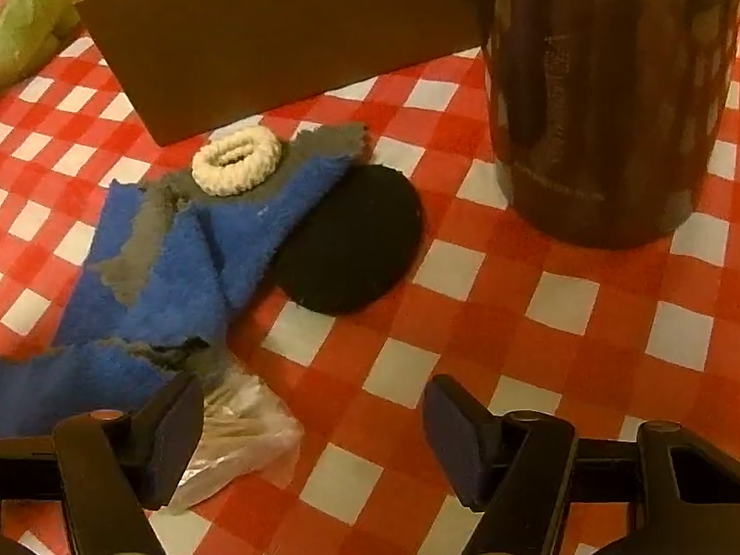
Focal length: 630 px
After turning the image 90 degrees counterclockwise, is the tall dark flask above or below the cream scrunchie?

Above

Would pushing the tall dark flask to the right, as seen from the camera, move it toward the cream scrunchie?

No

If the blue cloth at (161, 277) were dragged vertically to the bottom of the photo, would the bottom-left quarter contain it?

Yes

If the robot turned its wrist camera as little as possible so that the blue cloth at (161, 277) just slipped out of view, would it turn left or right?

Right

